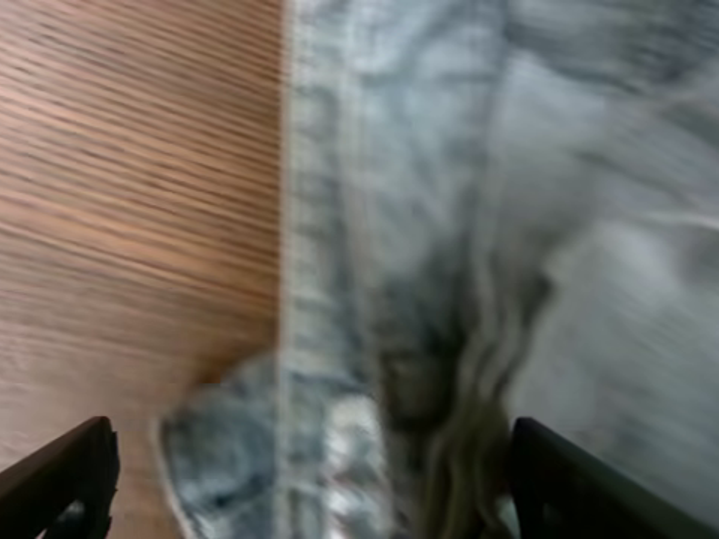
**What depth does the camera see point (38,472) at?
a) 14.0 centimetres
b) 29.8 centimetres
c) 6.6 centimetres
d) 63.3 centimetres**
c

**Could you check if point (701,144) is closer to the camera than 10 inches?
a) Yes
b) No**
a

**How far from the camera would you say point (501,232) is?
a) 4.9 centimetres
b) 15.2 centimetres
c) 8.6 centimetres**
b

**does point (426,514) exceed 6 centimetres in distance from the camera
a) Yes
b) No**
a

